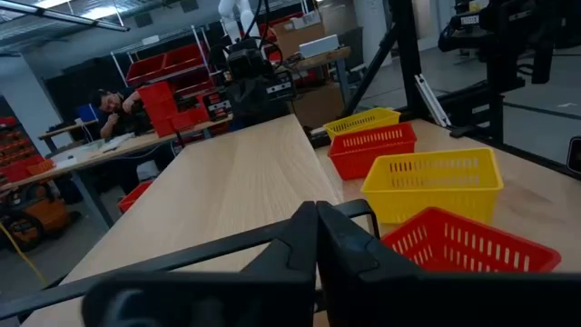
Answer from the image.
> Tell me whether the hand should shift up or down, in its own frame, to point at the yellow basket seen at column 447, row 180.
The gripper should go down.
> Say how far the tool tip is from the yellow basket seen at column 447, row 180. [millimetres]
My estimate: 379 mm.
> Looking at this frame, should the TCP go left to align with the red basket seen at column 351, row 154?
no
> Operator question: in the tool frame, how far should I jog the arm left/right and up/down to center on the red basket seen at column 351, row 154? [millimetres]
It's 95 mm to the right and 105 mm down in the gripper's frame.
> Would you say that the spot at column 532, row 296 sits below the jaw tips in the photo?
Yes.
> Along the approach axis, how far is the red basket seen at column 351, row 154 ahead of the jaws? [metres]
About 0.407 m.
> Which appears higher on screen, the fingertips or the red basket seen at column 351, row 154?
In the picture, the red basket seen at column 351, row 154 appears higher than the fingertips.
